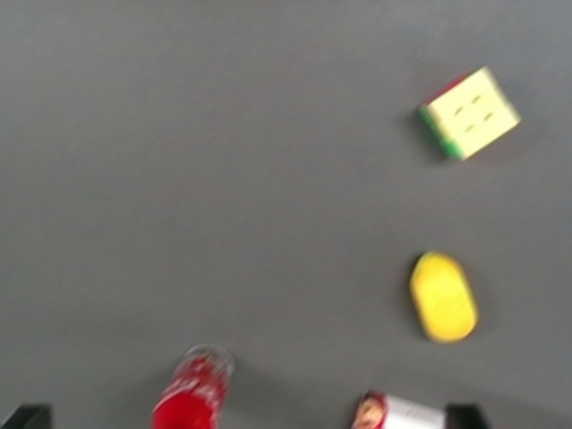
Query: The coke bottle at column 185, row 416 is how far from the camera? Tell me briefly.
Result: Looks like 0.525 m.
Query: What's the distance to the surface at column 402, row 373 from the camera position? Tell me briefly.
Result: Looks like 0.653 m.
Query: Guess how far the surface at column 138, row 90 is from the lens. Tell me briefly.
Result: The depth is 0.618 m.
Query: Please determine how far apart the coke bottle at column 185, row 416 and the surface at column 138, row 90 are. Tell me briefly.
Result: Just about 0.296 m.
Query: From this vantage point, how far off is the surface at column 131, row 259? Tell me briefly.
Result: Estimated at 0.643 m.
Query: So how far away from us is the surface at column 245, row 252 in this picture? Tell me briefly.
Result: About 0.639 m from the camera.
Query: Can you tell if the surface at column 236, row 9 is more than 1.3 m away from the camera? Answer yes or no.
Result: no
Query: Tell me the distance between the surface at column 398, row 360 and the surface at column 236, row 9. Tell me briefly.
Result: I get 0.369 m.
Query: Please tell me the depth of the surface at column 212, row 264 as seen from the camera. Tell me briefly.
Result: I'd estimate 0.641 m.
